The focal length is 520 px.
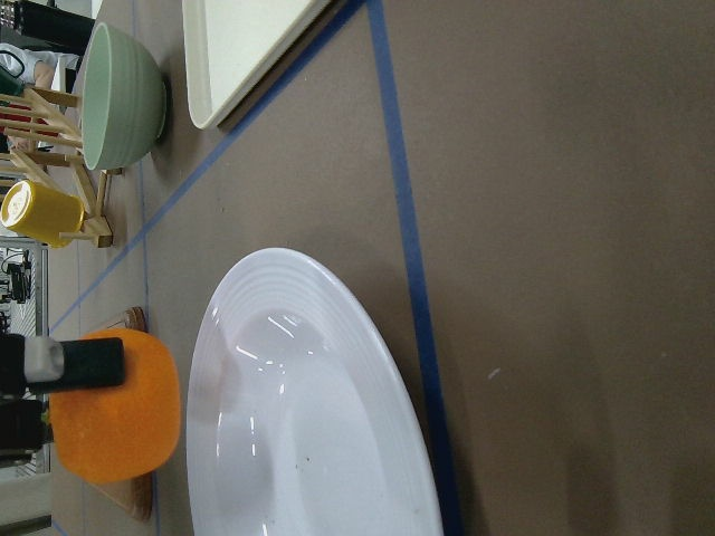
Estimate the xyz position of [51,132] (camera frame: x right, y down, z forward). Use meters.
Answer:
(-0.411, -0.180, 0.691)

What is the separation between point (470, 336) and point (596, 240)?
58 millimetres

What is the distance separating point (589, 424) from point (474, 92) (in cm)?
12.2

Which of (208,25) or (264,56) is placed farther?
(208,25)

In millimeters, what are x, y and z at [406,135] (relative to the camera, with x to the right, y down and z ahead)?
(21, -56, 222)

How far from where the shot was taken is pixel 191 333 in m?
0.429

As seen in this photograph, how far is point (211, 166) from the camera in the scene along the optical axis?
1.310ft

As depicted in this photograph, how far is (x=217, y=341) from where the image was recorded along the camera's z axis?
0.986ft

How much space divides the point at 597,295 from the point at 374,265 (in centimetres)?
10.6

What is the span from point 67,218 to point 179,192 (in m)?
0.299

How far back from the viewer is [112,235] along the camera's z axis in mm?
665

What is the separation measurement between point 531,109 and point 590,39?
0.026 m

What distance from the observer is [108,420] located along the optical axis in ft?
0.842

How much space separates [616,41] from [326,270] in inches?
4.87

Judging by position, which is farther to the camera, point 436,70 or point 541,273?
point 436,70

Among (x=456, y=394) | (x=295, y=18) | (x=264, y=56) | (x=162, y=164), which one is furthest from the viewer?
(x=162, y=164)

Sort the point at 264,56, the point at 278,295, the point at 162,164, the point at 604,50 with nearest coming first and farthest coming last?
the point at 604,50 → the point at 278,295 → the point at 264,56 → the point at 162,164

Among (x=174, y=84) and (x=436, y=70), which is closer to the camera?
(x=436, y=70)

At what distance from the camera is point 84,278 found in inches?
32.36

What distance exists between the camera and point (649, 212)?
142 mm

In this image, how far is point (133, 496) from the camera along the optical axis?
0.514 meters

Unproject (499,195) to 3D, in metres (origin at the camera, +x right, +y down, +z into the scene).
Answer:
(0.050, -0.025, 0.182)

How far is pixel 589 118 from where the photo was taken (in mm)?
156
